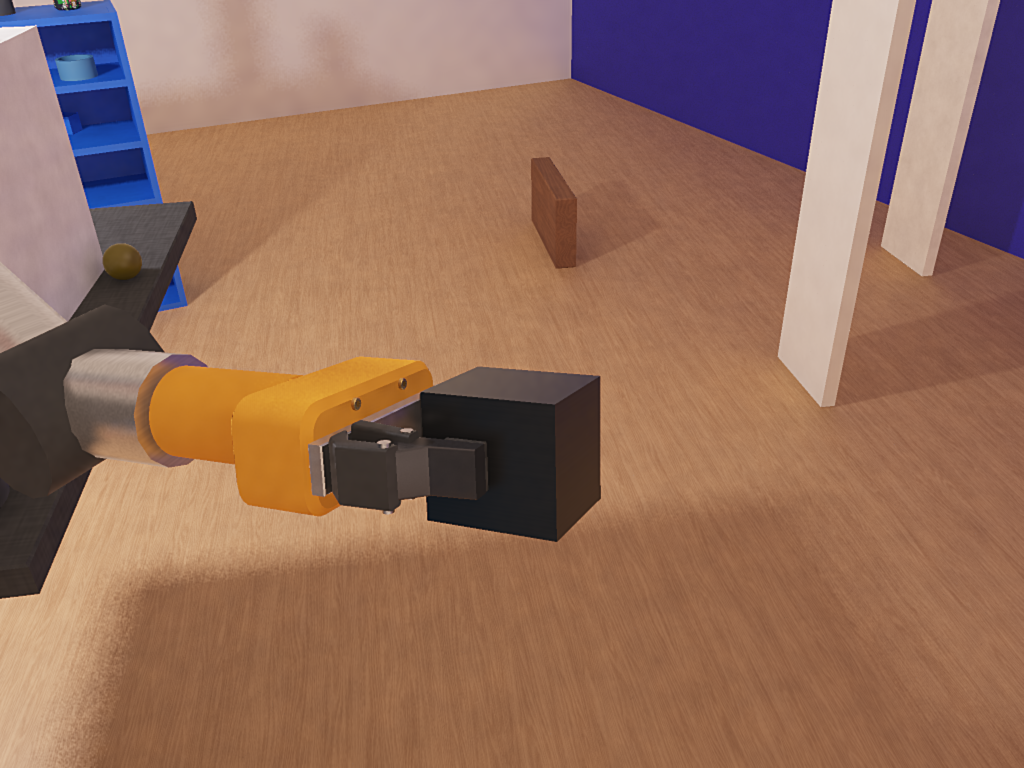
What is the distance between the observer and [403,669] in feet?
4.650

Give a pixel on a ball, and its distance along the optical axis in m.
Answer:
(122, 261), 1.008 m

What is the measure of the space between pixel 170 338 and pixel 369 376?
224.9 cm

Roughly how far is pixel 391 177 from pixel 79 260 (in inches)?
105.39

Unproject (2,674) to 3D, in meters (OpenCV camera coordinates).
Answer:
(-0.833, 0.475, 1.428)

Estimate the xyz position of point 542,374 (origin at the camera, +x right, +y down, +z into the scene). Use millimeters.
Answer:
(12, -4, 336)

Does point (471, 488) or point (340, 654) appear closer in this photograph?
point (471, 488)

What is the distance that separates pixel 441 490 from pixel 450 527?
1.432m

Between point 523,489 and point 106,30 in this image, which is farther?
point 106,30

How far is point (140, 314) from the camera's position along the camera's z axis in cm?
95.7

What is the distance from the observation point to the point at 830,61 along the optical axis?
1839mm

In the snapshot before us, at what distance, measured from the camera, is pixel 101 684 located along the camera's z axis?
1406 mm

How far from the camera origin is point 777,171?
352.2 cm

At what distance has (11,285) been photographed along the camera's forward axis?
435 mm

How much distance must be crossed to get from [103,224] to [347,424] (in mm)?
1025

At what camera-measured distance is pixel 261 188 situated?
3492 mm

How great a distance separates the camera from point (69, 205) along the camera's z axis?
38.33 inches

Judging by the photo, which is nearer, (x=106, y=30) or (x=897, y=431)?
(x=897, y=431)
